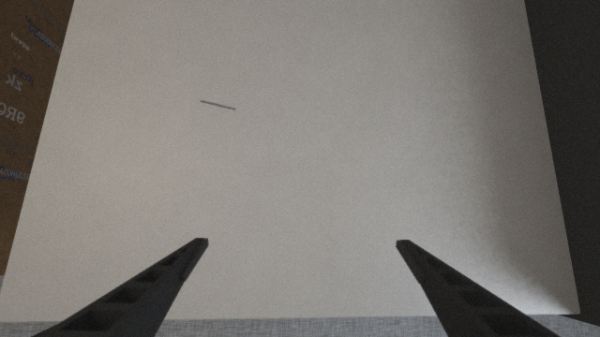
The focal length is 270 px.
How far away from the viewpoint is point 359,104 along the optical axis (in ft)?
1.436

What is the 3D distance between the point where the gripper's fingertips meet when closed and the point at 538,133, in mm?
550

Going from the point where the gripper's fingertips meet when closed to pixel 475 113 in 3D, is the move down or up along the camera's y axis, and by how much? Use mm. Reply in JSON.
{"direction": "up", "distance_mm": 134}

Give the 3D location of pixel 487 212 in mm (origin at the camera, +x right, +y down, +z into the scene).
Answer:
(299, 70, 430)

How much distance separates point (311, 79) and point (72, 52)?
0.351 m

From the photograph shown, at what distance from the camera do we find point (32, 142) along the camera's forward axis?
680mm

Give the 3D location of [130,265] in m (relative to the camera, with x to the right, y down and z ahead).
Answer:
(-0.215, 0.123, 0.341)

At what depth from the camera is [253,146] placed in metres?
0.397

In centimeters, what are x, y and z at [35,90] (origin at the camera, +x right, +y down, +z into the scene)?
(-66.9, -19.8, 67.9)

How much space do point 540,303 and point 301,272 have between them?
0.373 m

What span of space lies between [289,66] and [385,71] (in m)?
0.166

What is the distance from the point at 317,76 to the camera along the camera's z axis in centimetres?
43.7

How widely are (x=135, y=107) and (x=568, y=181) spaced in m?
0.690

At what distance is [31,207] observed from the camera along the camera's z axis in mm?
339

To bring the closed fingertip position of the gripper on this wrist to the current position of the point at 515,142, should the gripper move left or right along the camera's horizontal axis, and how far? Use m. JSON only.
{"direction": "right", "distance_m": 0.372}

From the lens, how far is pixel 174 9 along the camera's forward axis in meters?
0.425

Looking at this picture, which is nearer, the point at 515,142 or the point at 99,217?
the point at 99,217

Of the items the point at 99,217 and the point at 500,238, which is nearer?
the point at 99,217

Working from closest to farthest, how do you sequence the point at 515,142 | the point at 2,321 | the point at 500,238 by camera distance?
1. the point at 2,321
2. the point at 500,238
3. the point at 515,142

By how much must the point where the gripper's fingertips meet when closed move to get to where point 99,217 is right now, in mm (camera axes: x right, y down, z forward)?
(-260, 25, 206)

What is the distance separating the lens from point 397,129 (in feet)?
1.437

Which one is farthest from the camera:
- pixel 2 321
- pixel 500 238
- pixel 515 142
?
pixel 515 142

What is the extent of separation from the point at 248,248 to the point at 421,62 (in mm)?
424

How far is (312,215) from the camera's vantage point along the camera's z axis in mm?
388

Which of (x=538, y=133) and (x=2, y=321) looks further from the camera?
(x=538, y=133)

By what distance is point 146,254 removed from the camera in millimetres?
346

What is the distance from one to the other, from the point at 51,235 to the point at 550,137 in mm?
781
